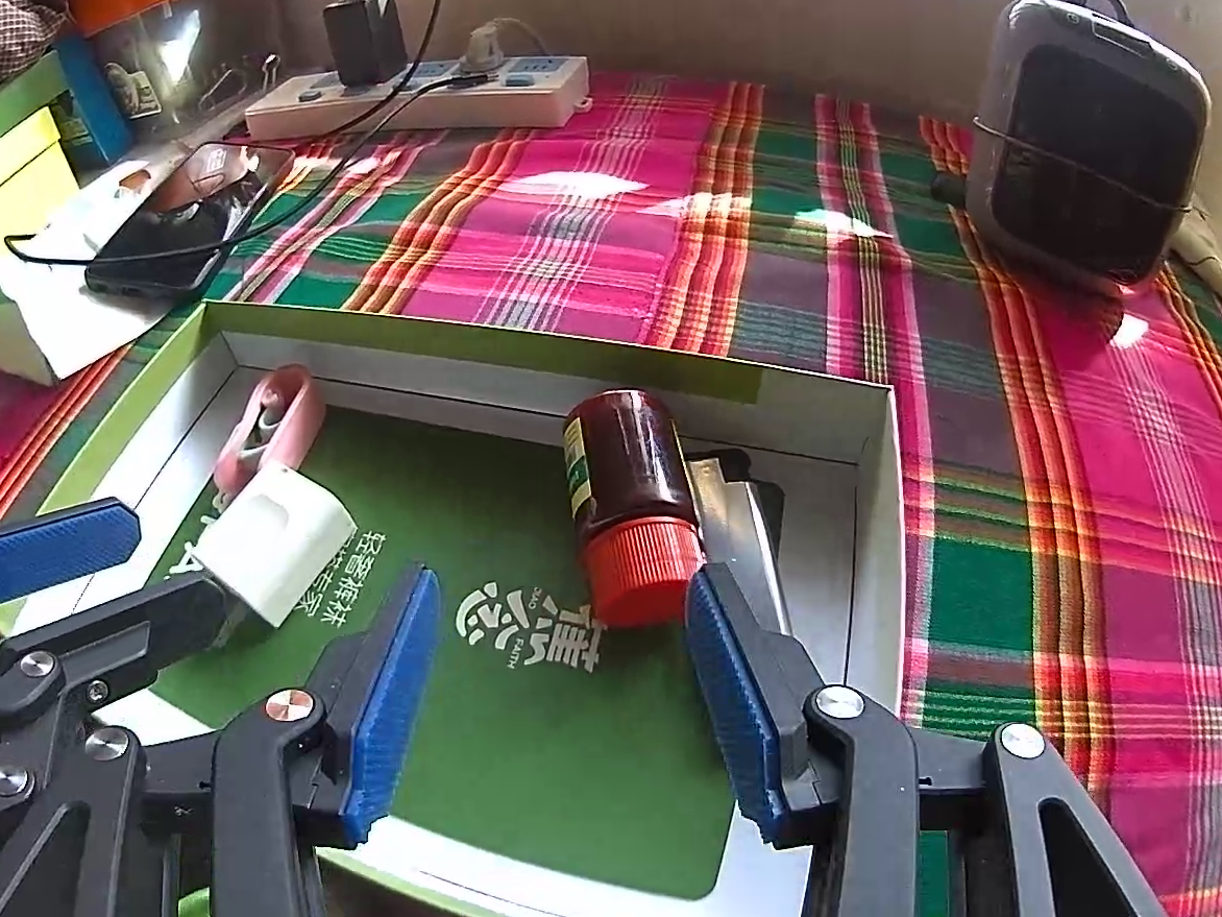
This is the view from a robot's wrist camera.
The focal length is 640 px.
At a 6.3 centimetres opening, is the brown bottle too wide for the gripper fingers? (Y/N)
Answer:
N.
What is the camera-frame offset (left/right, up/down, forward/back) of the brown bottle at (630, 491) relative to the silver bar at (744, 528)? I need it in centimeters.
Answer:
3.2 centimetres left, 1.2 centimetres up, 1.1 centimetres back.
